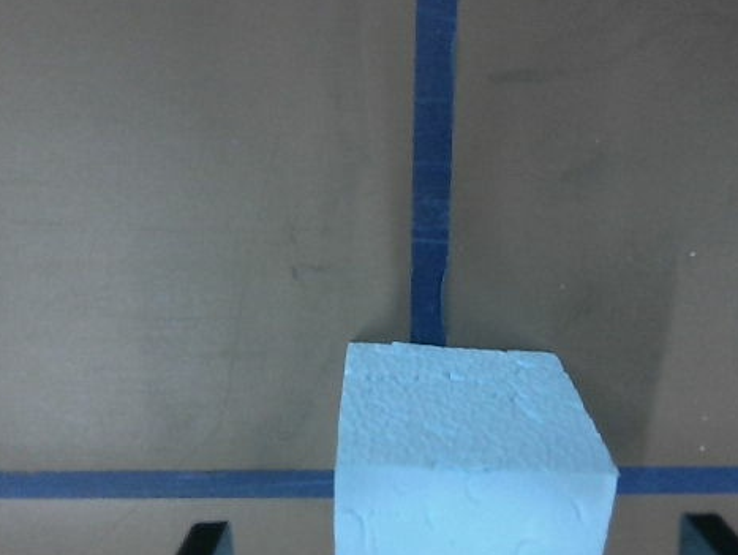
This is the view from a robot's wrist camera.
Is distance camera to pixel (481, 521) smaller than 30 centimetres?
yes
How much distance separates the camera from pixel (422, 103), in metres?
around 0.181 metres
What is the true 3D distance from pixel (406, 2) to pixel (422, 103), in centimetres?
around 2.4 centimetres
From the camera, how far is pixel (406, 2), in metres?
around 0.173 metres
